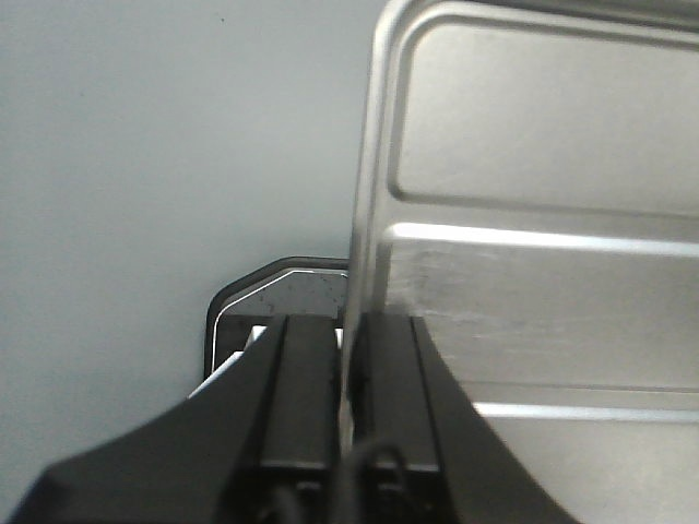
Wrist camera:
[request] is point column 377, row 269 closer than 200 mm to the camera
Format: JSON
[reply] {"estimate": true}
[request] What depth would a depth sensor at the camera report for point column 375, row 452 (millimetres)? Format: JSON
[reply] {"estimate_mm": 78}
[request] What's the z-distance of point column 85, row 181 from the camera (millimetres)? Format: JSON
[reply] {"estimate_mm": 928}
